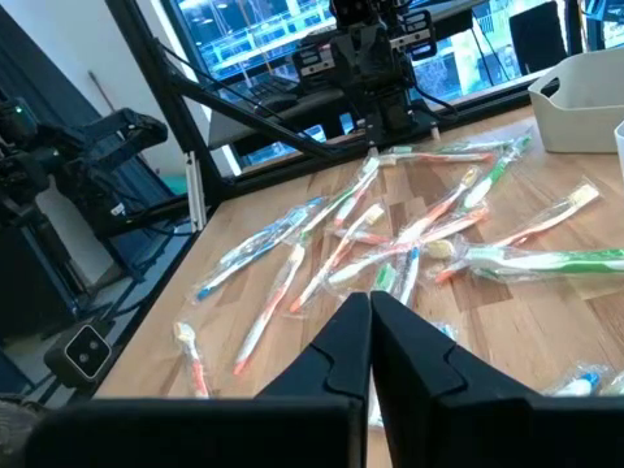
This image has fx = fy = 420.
measured depth of the spot at pixel column 497, row 135 (meters): 0.62
proximity winner the spot at pixel column 611, row 206 vs the spot at pixel column 60, row 42: spot at pixel column 611, row 206
the spot at pixel column 194, row 182 depth estimate (meters): 0.76
the spot at pixel column 26, row 298 depth (meters): 2.54
distance the spot at pixel column 13, row 295 to the spot at pixel column 26, row 298 (meters): 0.07
camera-to-spot at pixel column 13, row 295 distance (meters): 2.52
